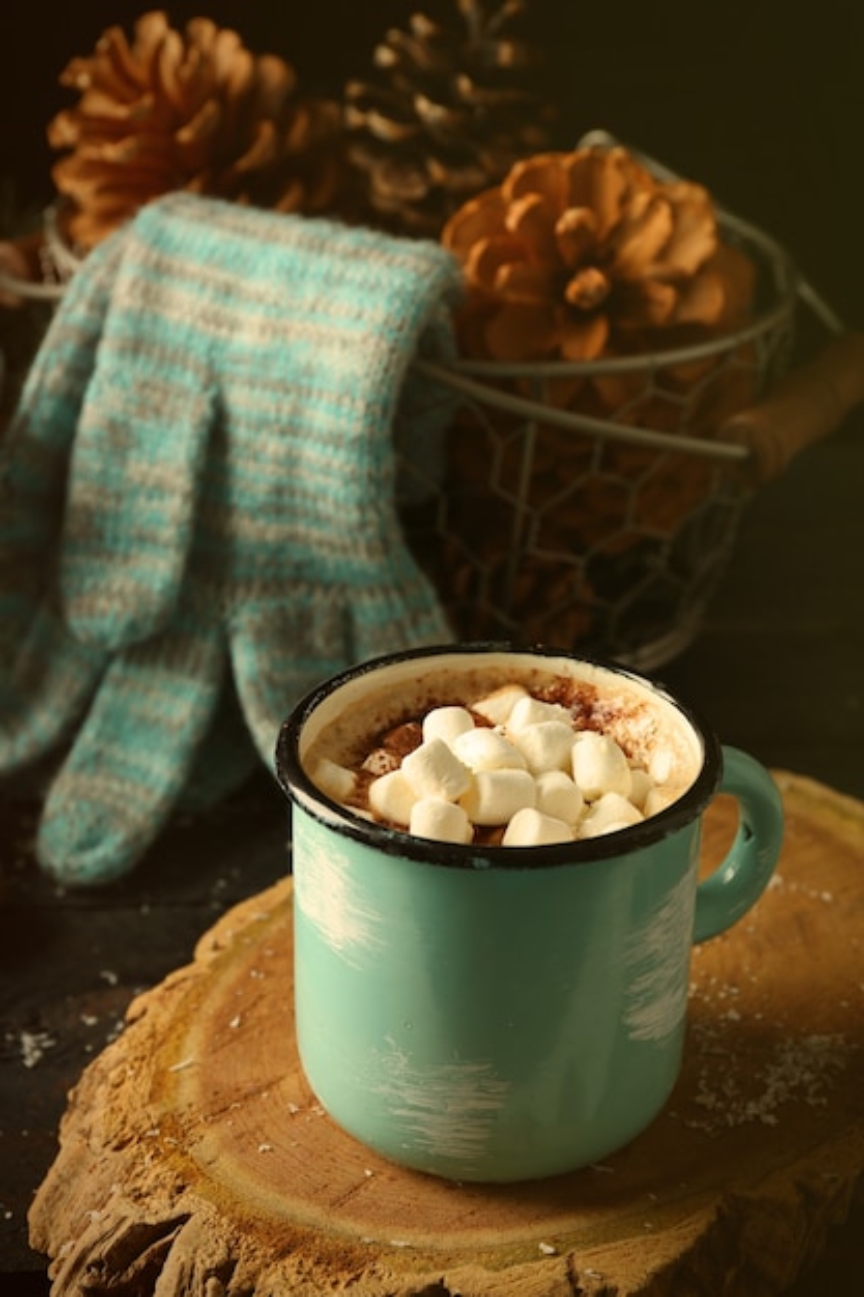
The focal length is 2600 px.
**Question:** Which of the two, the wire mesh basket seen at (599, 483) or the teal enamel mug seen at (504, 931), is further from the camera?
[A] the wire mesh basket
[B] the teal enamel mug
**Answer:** A

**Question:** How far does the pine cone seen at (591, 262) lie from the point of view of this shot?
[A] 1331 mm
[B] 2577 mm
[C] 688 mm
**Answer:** C

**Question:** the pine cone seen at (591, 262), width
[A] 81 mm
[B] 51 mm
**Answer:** A

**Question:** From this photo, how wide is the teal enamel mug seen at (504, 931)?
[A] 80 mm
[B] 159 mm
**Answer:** A

